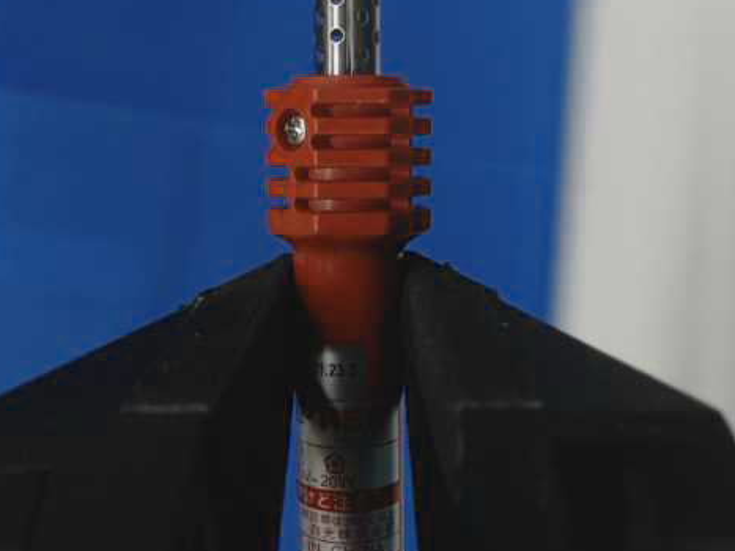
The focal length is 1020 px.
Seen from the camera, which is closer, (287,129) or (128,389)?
(128,389)

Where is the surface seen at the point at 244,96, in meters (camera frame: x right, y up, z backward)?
(-0.038, 0.056, -0.316)

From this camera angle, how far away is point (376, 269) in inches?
5.90

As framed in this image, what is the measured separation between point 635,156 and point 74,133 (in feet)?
0.563

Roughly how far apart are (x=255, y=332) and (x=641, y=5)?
249 millimetres

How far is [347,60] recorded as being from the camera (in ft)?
0.493

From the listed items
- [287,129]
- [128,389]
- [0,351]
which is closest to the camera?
[128,389]

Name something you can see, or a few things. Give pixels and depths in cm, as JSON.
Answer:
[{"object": "soldering iron", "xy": [347, 194], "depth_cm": 14.4}]

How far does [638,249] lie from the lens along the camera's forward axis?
0.987 ft

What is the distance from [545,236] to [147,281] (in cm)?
12.0

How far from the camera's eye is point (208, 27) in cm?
32.1

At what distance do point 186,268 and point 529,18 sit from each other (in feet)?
0.436

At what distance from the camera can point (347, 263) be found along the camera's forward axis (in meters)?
0.149

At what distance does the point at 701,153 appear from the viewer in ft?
1.007

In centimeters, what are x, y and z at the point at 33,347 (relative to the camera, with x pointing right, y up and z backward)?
(-9.9, -2.1, -30.2)

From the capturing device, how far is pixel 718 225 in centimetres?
30.1

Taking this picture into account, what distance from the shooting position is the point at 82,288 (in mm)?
305

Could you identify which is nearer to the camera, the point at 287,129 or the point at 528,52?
the point at 287,129
